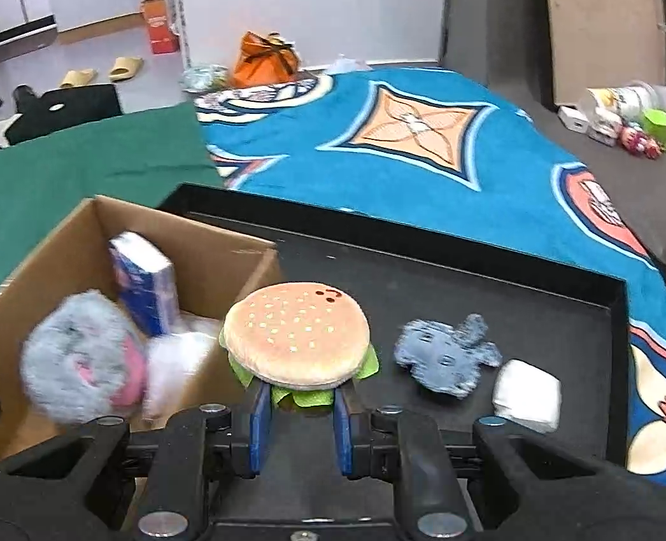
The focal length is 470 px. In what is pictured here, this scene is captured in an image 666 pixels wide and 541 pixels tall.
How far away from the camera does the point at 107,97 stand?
1169 mm

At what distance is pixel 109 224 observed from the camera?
1.039 feet

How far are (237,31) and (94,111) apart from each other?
0.63 m

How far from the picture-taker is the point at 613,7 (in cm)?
64.6

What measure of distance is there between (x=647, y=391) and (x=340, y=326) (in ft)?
0.99

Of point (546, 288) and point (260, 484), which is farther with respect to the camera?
point (546, 288)

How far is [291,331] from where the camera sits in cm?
13.4

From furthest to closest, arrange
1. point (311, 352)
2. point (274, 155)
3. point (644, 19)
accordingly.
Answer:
point (644, 19), point (274, 155), point (311, 352)

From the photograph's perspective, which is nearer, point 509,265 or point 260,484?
point 260,484

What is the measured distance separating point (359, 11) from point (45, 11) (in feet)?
7.63

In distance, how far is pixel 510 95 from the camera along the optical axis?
27.62 inches

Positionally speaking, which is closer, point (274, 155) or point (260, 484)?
point (260, 484)

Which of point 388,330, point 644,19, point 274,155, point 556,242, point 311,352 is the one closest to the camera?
point 311,352

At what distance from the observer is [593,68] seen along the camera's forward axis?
0.67 meters

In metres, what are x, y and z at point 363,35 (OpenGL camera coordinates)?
(0.119, 0.839, -1.557)

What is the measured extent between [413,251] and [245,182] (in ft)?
0.67

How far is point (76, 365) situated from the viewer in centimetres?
24.9

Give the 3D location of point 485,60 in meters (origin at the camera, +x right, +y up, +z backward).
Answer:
(0.253, 0.342, -0.698)

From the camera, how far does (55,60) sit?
2039mm

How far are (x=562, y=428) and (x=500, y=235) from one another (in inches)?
7.75

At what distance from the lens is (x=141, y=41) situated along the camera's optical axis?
207.0 centimetres

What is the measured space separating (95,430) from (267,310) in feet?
0.22

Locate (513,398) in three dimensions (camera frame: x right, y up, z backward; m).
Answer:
(0.115, -0.080, -0.278)
